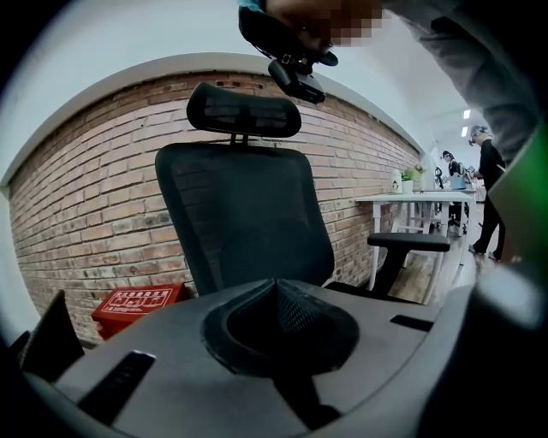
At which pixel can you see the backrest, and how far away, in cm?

244,219, 34.5 cm

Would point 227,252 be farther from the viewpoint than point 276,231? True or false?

False.

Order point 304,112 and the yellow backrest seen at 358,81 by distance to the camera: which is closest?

I can't find the yellow backrest in this picture.

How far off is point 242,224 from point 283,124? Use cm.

Around 38.0 cm.

